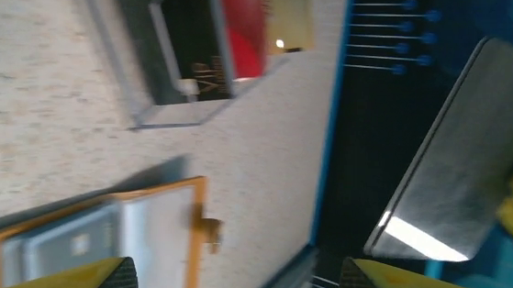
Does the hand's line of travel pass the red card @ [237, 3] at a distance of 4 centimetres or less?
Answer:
Nope
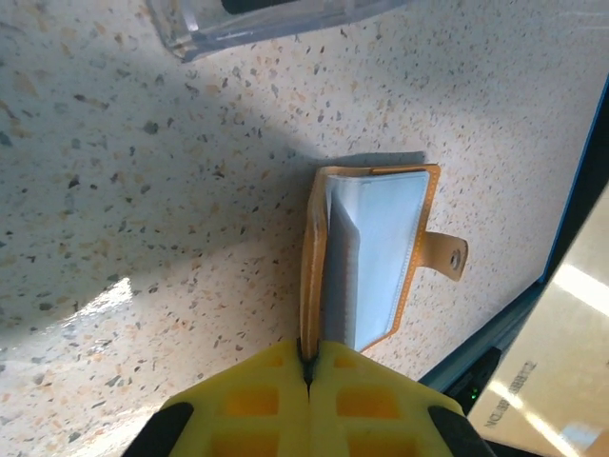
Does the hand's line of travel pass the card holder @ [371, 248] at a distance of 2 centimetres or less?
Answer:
Nope
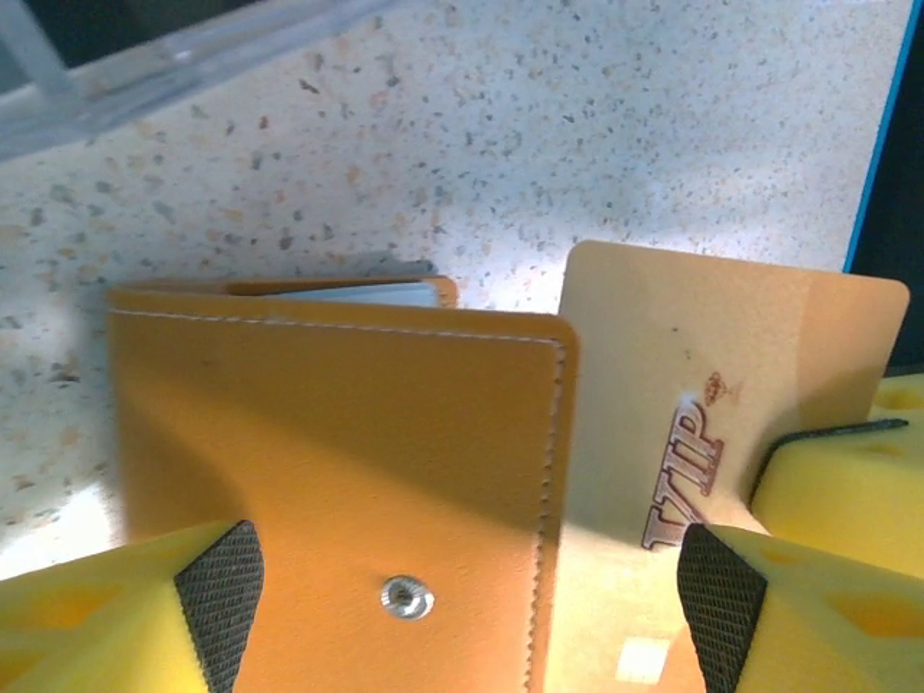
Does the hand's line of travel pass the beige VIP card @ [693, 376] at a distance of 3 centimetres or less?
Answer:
Nope
